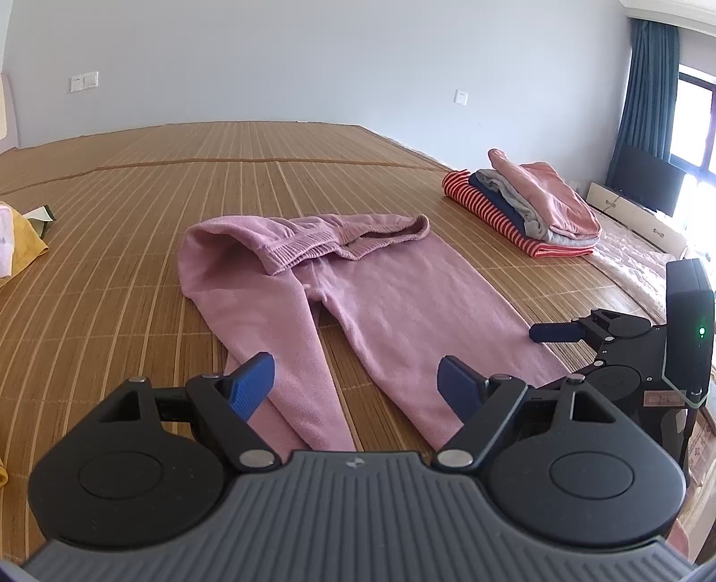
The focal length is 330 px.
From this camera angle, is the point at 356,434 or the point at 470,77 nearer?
the point at 356,434

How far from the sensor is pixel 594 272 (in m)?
0.463

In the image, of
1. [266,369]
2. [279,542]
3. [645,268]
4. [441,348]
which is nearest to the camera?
[279,542]

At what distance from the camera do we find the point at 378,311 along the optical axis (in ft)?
0.974

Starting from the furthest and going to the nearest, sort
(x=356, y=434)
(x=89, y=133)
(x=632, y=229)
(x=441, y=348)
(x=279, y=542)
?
(x=632, y=229) > (x=89, y=133) > (x=441, y=348) > (x=356, y=434) > (x=279, y=542)

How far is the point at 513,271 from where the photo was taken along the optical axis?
408 millimetres

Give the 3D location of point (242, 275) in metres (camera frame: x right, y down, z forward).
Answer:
(-0.101, -0.006, 0.283)

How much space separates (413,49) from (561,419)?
74.77 inches

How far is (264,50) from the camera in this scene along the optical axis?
48.94 inches

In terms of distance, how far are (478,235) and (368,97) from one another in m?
1.387

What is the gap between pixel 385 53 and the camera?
143.0 centimetres

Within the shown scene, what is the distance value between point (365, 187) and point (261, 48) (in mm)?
1185

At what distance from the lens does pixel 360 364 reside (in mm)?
246

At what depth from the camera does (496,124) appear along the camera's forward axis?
6.174 feet

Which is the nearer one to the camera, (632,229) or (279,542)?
(279,542)

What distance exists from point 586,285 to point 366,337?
1.202 ft

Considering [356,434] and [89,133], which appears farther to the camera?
[89,133]

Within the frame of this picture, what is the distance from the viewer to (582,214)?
0.471 metres

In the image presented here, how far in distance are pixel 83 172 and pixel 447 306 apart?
2.659 feet

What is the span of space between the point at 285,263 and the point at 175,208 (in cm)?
25.7

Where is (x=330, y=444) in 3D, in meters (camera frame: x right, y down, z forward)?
(-0.015, 0.090, 0.172)

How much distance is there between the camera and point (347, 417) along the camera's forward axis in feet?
0.682

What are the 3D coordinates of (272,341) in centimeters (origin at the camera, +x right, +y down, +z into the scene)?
(-5.8, 4.0, 22.1)
